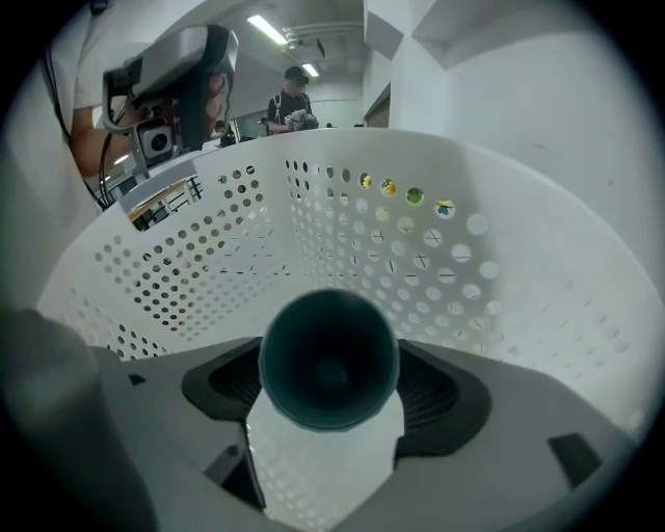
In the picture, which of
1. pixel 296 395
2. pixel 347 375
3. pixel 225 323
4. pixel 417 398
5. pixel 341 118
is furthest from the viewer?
pixel 341 118

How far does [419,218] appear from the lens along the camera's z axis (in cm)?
8.4

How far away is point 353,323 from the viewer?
0.297ft

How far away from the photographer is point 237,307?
22.5cm

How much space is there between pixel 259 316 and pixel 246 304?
31 millimetres

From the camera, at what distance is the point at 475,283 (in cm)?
7.1

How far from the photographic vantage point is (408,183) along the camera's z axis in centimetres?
7.8

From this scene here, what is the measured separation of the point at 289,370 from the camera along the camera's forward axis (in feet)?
0.283

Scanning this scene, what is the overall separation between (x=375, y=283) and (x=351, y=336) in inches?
2.34

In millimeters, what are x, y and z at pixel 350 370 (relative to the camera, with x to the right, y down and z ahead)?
(16, 84, 107)

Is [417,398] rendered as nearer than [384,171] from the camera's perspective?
Yes

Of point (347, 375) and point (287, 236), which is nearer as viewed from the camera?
point (347, 375)

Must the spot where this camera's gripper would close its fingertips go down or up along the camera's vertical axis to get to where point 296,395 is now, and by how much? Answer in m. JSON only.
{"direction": "down", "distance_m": 0.030}

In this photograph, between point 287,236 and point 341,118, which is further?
point 341,118

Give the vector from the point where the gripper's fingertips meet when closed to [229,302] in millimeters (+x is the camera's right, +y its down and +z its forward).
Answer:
(-150, 9, 106)

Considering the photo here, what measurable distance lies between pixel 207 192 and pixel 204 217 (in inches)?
1.11

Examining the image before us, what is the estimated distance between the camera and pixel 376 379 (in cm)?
7.7

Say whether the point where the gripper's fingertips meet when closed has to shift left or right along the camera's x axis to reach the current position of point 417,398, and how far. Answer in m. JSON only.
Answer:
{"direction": "right", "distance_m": 0.048}

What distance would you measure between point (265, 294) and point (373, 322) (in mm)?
212

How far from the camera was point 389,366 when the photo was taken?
0.068 meters

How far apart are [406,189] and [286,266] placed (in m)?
0.214

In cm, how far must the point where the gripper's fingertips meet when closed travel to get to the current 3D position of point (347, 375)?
4.1

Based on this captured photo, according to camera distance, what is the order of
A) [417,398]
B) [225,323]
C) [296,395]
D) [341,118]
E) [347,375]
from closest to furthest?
[417,398] → [296,395] → [347,375] → [225,323] → [341,118]

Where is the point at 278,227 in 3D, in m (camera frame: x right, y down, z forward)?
(-0.073, -0.051, 0.212)

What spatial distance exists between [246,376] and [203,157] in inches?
7.55

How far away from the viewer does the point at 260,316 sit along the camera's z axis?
0.223 m

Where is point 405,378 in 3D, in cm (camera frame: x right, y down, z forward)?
(4.0, 6.2, 6.7)
